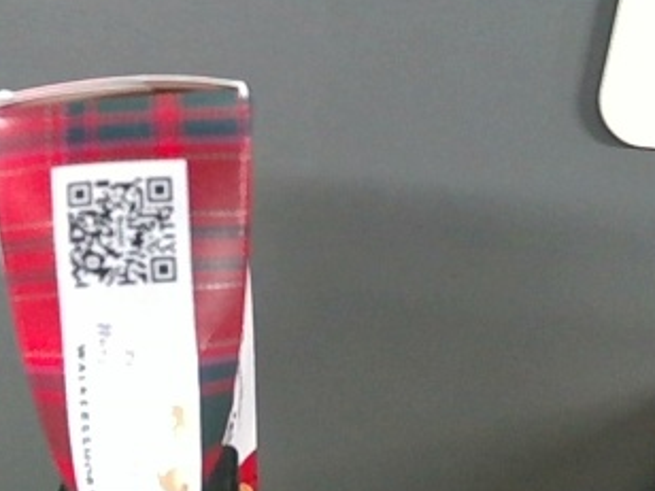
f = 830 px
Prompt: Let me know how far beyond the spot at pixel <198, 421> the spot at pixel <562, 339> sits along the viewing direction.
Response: 0.502 metres

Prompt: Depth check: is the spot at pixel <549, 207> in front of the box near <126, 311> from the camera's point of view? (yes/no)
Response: no

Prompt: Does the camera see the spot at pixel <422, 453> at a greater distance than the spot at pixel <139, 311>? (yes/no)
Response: yes

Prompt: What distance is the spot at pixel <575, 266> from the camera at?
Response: 0.611 metres

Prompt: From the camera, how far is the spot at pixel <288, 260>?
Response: 0.576 metres

